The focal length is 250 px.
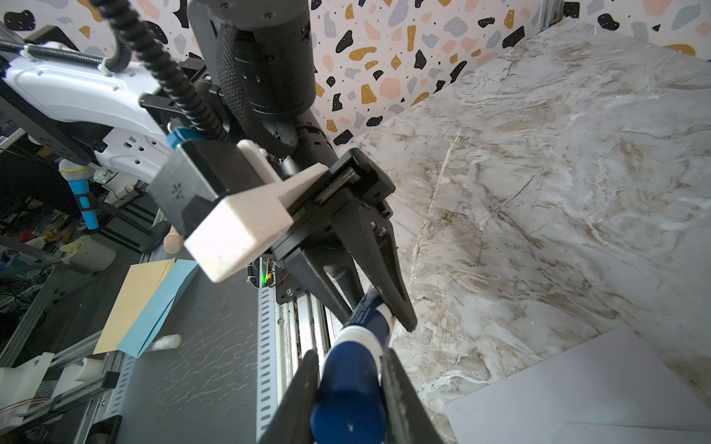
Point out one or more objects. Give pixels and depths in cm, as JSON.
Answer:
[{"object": "cap", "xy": [348, 399], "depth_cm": 7.7}]

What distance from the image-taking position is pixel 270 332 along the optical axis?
452mm

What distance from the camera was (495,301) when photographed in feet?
1.110

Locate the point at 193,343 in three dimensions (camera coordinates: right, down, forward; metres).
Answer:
(-0.321, 0.237, 0.512)

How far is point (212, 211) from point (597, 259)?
1.419 ft

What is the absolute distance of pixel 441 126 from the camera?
21.83 inches

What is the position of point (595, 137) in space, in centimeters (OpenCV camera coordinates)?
(39.5, -12.4, 40.1)

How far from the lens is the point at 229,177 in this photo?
9.8 centimetres

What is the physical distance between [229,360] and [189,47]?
0.590 meters

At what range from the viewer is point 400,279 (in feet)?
0.562

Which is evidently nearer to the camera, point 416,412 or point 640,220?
point 416,412

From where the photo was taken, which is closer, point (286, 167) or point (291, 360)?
point (286, 167)

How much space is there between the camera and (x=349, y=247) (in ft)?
0.498

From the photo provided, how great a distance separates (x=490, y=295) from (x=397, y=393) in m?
0.331

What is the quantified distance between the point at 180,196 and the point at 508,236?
1.359 ft

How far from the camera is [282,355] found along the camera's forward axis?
42.0 cm

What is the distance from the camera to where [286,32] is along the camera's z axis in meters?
0.139
